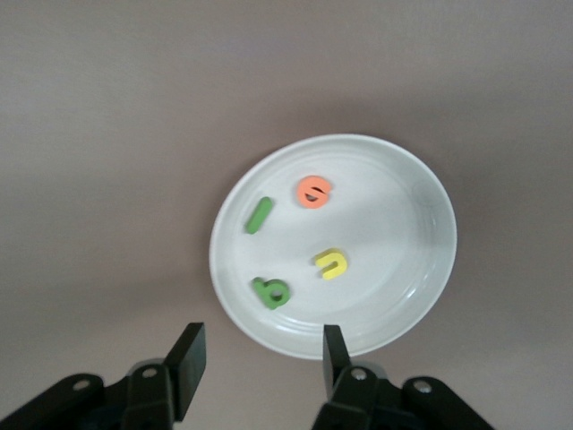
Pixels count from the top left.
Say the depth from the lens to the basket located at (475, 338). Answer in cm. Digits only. Basket not found
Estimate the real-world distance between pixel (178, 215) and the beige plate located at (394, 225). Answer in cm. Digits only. 17.9
